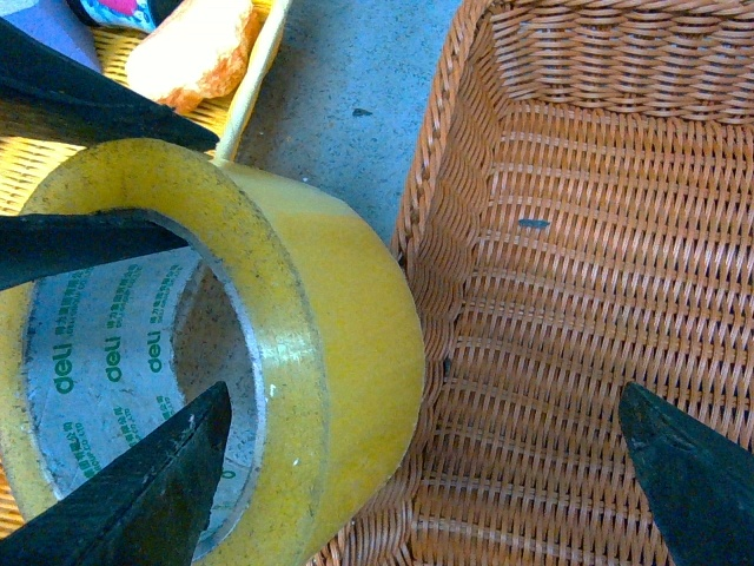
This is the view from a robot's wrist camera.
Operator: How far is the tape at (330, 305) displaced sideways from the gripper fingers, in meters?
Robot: My estimate is 0.017 meters left.
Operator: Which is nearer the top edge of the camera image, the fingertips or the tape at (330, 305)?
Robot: The tape at (330, 305) is closer to the top edge than the fingertips.
